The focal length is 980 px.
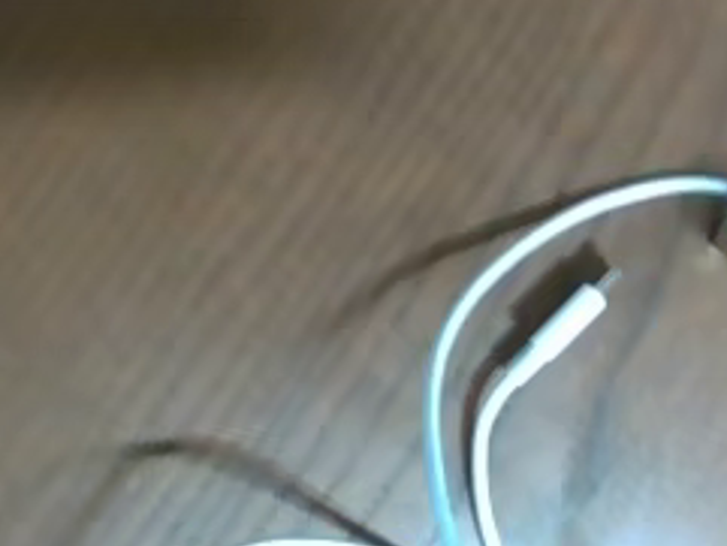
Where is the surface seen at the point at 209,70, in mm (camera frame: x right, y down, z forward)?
(-29, -39, 189)

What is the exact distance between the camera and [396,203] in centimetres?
19.6

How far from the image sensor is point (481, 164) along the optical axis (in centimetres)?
19.7

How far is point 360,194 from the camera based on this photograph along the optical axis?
194mm

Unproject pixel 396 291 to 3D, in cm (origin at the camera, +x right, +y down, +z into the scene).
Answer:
(0.7, 0.4, 19.7)

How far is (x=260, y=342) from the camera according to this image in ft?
0.637

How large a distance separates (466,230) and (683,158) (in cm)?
4.8

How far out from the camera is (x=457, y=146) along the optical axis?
0.644ft

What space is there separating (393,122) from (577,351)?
0.061m

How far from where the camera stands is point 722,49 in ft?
0.664

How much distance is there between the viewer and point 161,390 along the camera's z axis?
192 mm

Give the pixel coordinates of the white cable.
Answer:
(435, 429)

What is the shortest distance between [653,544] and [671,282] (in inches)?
2.23

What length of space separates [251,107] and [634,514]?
0.117 m

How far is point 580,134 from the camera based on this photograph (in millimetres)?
200

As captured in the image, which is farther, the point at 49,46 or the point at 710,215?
the point at 710,215
